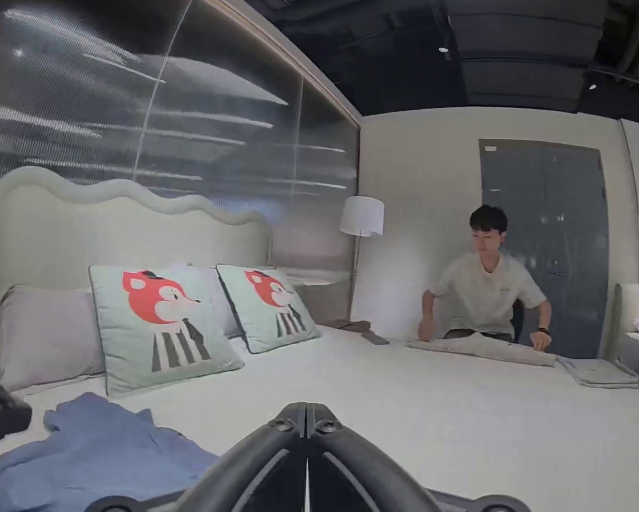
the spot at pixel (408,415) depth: 0.53 m.
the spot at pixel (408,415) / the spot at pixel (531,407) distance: 0.36 m.
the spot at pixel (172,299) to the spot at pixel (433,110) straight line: 3.19 m.
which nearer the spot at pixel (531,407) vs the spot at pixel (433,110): The spot at pixel (531,407).
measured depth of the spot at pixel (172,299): 0.72 m.
